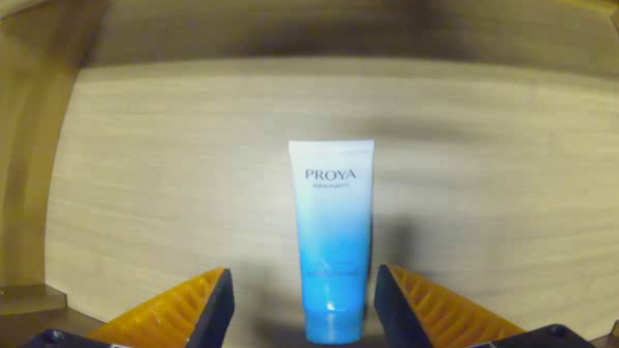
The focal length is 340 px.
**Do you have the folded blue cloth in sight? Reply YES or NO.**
NO

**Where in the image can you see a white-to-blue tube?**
(332, 236)

